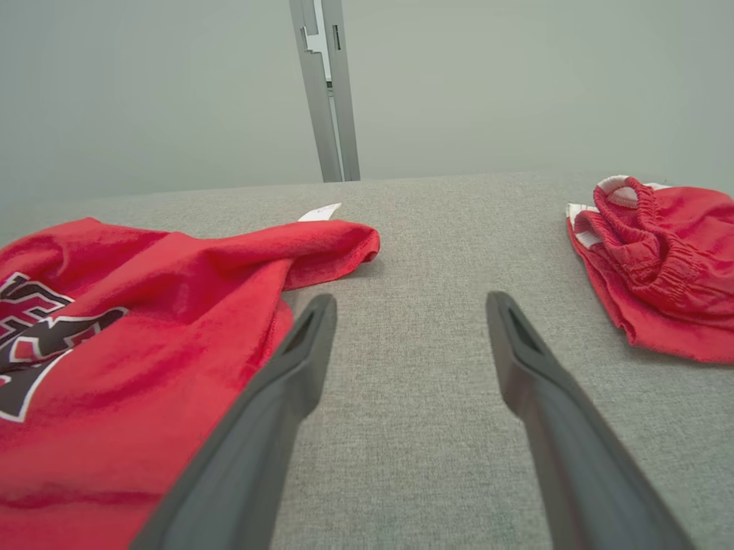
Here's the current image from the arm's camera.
Along the camera's viewing axis, the spot at [396, 464] is 0.18m out.
The scene depth at the garment @ [100, 360] is 0.21m.
Between the spot at [202, 228] and the spot at [727, 339], the nearer to the camera turns out to be the spot at [727, 339].
The picture puts the spot at [431, 259] at a depth of 0.29m.
The distance separating the spot at [301, 286] and the garment @ [100, 360] is roughly 0.12m.
In the depth comparison of the spot at [301, 286] and the spot at [167, 386], the closer one is the spot at [167, 386].
The spot at [338, 242] is at a depth of 0.27m.
